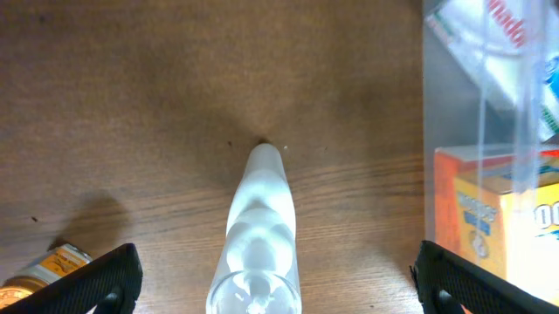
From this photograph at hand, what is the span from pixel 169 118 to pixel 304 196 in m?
0.120

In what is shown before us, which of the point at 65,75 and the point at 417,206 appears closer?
the point at 65,75

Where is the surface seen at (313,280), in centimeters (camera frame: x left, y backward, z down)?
(-2.9, -24.2, 10.5)

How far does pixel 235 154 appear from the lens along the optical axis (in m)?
0.218

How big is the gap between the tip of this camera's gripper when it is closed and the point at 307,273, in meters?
0.161

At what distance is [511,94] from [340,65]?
117 millimetres

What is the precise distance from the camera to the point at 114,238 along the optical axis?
0.744ft

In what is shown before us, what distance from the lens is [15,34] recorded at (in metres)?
0.196

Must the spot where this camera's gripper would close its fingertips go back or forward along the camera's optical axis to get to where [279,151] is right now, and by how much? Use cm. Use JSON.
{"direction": "forward", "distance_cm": 12.4}

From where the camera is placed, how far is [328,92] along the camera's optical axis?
21.2 centimetres

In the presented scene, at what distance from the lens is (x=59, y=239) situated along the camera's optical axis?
225mm

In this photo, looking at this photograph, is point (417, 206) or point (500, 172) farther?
point (417, 206)

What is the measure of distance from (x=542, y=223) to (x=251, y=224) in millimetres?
152

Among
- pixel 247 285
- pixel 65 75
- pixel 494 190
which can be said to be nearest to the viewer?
pixel 247 285

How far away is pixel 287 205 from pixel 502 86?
17.4 cm

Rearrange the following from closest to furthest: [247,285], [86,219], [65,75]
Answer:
[247,285], [65,75], [86,219]

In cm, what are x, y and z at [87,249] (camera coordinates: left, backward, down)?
(15.5, -22.8, 7.5)

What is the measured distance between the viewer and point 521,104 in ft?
0.631

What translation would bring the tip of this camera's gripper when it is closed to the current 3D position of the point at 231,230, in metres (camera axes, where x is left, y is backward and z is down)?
(0.018, -0.020, -0.004)

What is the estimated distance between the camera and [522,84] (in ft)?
0.617

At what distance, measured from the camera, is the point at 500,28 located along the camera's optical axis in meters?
0.180

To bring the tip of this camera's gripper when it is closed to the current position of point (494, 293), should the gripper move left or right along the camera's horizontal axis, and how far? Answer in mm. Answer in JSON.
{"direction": "right", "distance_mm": 49}

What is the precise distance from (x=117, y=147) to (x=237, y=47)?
117 millimetres

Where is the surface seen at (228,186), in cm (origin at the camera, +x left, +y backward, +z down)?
(4.0, -22.3, 2.2)

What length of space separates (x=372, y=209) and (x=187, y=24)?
199 mm

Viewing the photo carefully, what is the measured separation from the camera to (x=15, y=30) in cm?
19.6
